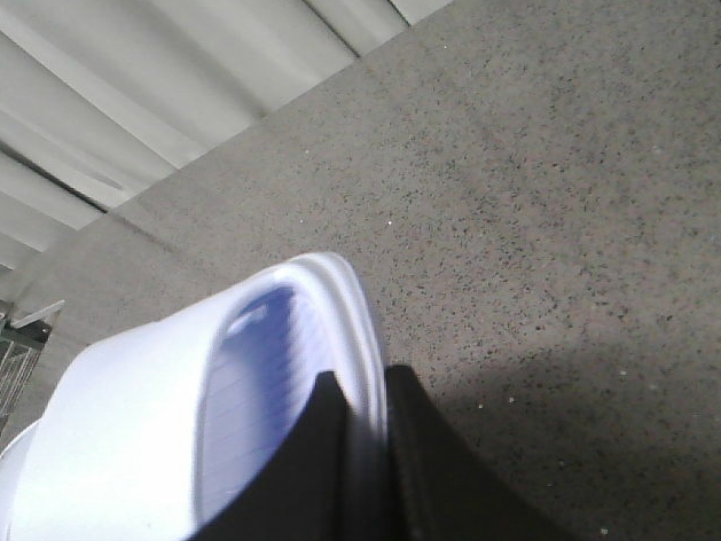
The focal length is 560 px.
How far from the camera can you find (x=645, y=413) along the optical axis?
0.262 m

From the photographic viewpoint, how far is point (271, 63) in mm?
691

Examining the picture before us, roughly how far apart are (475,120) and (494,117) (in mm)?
19

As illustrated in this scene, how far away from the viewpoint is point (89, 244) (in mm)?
978

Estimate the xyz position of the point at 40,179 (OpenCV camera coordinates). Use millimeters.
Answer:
(-541, -154, 960)

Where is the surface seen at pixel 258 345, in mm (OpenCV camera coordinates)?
(-31, 23, 170)

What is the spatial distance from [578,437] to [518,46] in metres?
0.327

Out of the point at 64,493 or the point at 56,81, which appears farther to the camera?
the point at 56,81

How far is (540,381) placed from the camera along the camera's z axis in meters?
0.304

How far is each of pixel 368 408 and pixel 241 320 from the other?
0.272ft

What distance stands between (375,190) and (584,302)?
9.19 inches

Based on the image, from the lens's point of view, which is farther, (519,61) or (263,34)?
(263,34)

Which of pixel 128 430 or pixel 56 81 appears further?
pixel 56 81

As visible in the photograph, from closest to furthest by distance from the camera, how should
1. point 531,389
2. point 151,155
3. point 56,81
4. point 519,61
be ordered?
point 531,389, point 519,61, point 56,81, point 151,155

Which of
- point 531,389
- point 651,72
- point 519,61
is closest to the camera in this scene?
point 531,389

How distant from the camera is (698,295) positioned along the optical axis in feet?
0.891

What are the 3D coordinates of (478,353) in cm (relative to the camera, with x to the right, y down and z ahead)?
(7.1, 5.0, 33.8)

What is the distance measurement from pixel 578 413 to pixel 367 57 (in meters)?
0.486

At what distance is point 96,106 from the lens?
0.778m

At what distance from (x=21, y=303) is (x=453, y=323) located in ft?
3.262

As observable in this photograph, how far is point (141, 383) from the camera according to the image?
0.157m

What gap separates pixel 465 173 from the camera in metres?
0.427

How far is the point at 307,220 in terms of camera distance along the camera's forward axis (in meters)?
0.546
